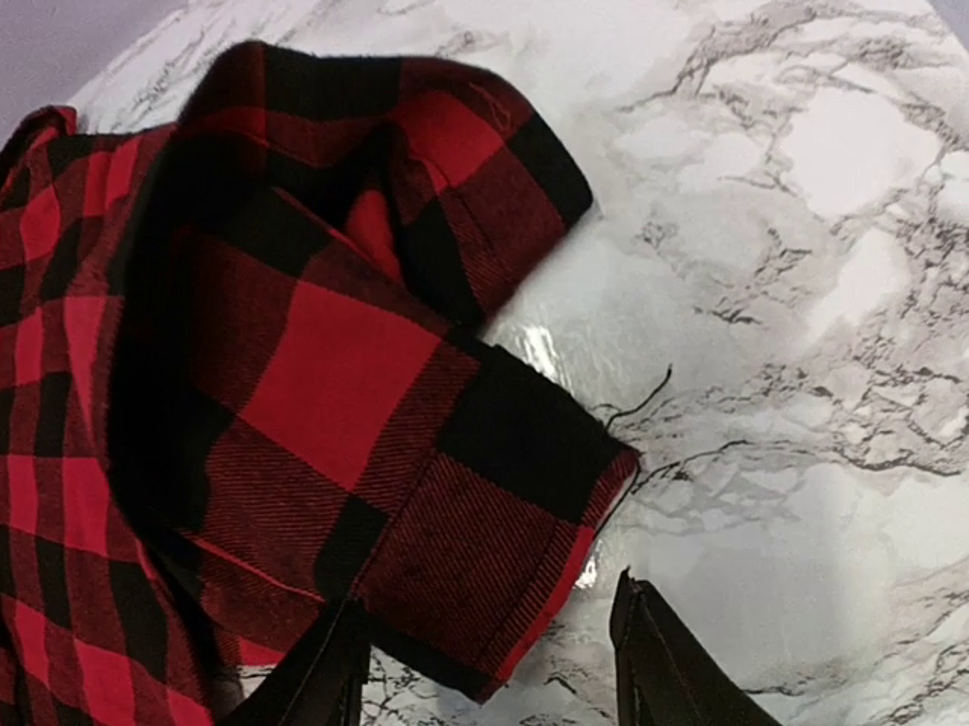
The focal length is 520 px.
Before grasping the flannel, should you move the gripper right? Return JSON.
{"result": false}
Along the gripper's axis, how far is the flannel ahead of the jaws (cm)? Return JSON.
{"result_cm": 3.3}
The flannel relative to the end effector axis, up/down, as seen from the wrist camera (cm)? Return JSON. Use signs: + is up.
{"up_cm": 2.5}
